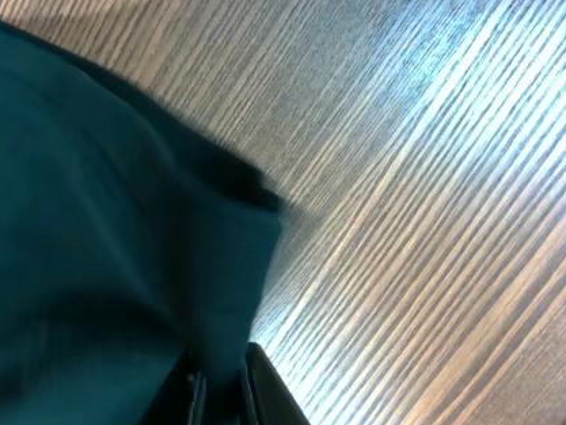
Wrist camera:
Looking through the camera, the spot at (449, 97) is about 0.220 m away.
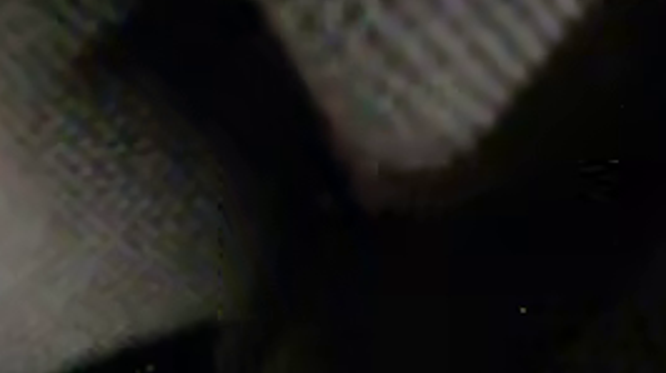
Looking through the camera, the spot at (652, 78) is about 0.061 m away.
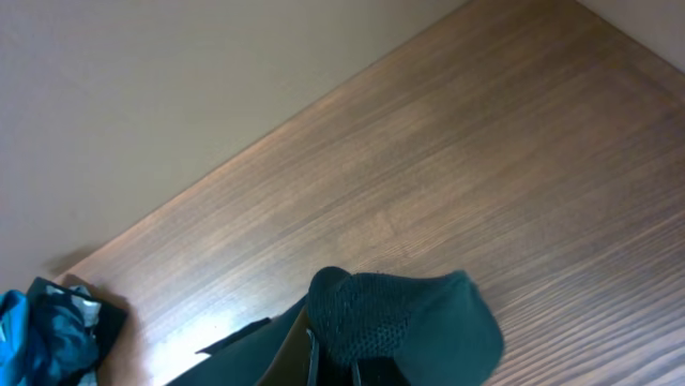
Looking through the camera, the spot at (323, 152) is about 0.680 m away.
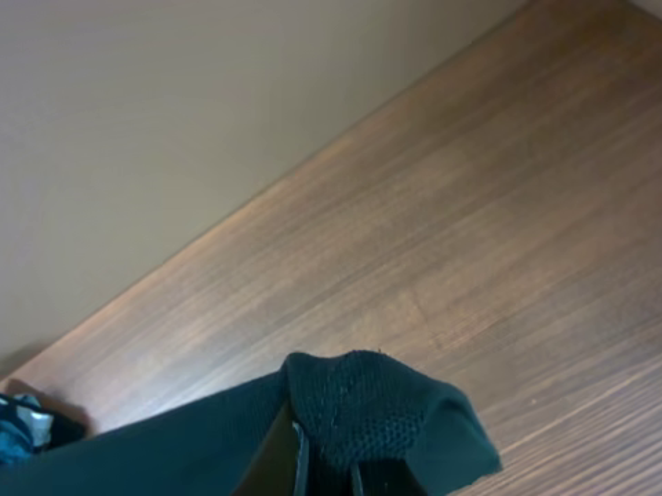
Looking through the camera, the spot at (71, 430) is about 0.701 m away.
